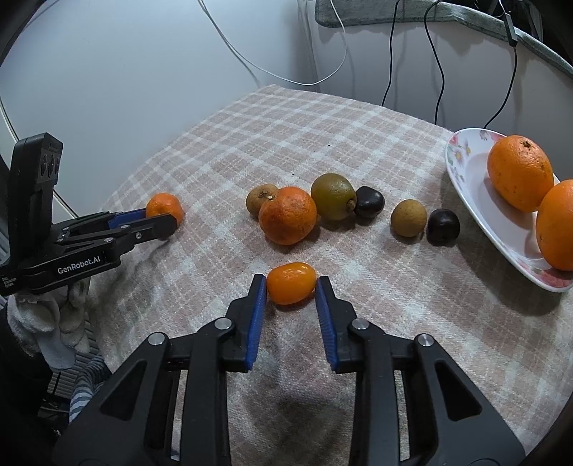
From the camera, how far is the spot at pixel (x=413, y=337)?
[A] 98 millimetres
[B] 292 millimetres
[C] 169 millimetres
A

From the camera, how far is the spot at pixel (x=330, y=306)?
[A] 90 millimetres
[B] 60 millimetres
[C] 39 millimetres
A

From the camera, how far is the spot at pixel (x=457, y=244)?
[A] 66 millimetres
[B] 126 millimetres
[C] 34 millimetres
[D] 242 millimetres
B

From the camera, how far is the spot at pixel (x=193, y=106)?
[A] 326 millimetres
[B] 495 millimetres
A

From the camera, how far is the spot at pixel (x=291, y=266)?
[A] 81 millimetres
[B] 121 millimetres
B

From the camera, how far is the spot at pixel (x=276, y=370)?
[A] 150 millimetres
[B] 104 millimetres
B

